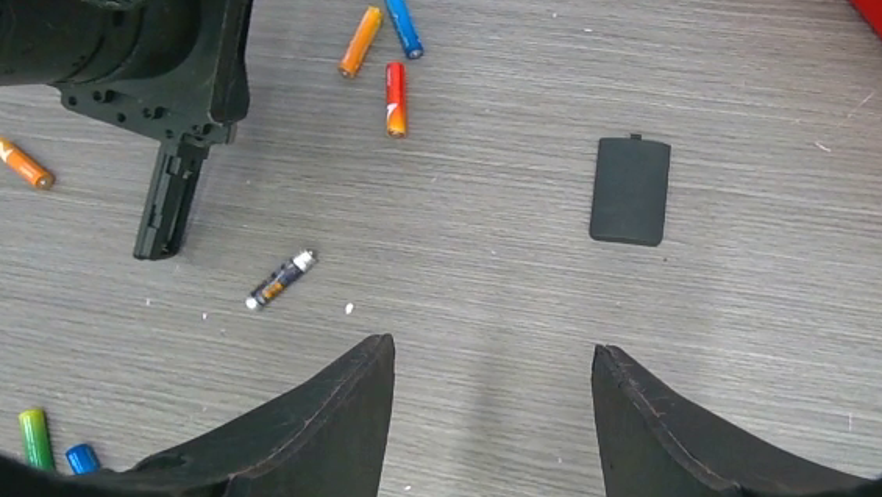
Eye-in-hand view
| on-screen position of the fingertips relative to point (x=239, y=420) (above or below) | Above |
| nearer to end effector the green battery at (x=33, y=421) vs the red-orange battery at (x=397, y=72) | The red-orange battery |
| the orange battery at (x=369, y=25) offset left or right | 3 in to the left |
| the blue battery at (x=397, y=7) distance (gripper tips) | 11 in |
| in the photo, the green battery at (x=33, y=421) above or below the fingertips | Below |
